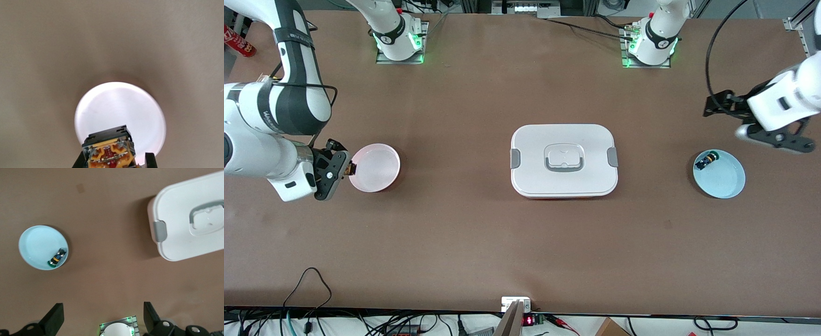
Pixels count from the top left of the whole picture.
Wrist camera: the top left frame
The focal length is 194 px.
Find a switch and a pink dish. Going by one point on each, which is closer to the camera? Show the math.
Switch: at (110, 156), depth ≈ 13.3 cm
Pink dish: at (120, 118), depth ≈ 39.3 cm
Depths: 13.3 < 39.3
Answer: switch
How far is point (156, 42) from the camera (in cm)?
35.2
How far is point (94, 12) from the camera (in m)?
0.361
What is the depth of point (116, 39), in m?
0.365
